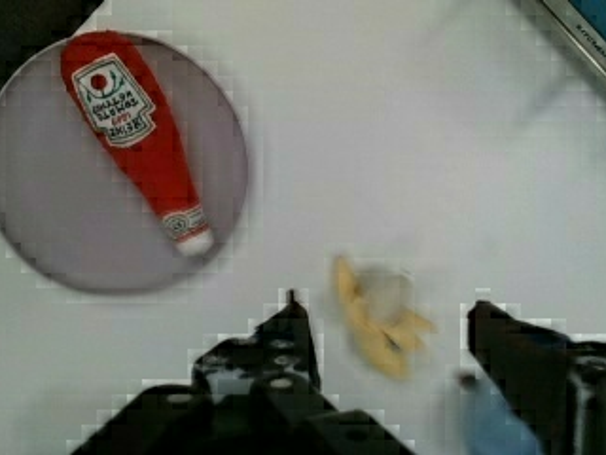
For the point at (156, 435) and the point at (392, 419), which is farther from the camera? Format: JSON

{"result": "point at (392, 419)"}

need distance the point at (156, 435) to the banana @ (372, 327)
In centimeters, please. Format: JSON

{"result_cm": 50.0}

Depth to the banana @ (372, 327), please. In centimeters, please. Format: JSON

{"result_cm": 57.9}

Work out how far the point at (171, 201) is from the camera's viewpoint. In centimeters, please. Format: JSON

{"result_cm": 52.5}

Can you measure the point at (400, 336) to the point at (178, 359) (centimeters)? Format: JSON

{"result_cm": 21.7}

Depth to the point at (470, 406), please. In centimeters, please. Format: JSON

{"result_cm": 58.6}

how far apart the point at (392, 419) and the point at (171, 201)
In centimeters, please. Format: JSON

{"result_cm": 30.3}

